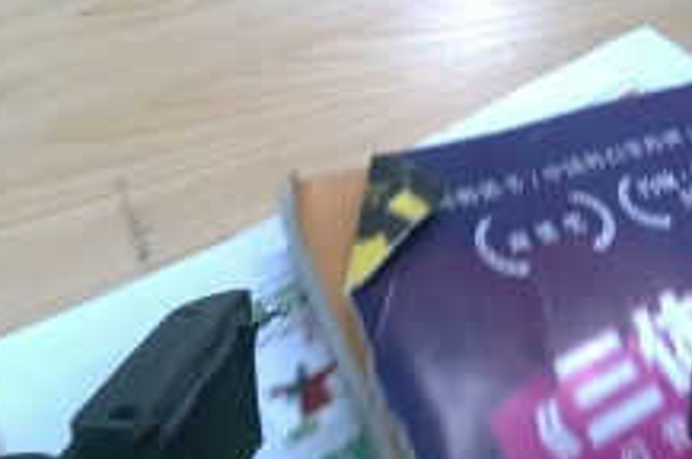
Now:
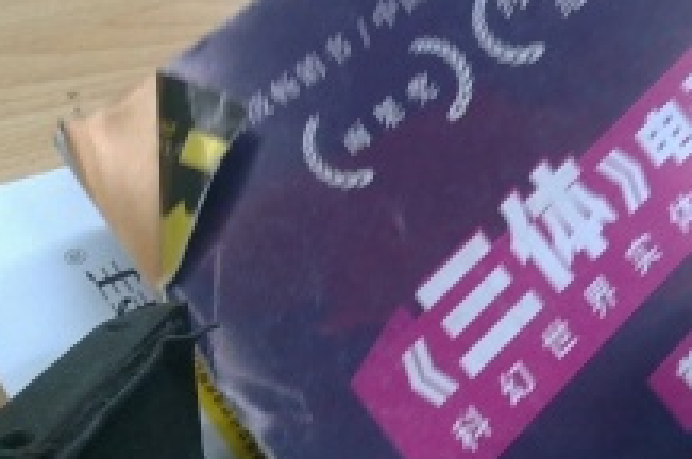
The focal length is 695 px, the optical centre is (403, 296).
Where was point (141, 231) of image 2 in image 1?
moved
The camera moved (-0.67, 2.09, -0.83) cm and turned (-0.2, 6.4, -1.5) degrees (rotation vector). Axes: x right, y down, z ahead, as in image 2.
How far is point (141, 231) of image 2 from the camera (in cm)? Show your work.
Match in image 1: it moved, so can't triangulate
Depth by eye ≈ 9.8 cm
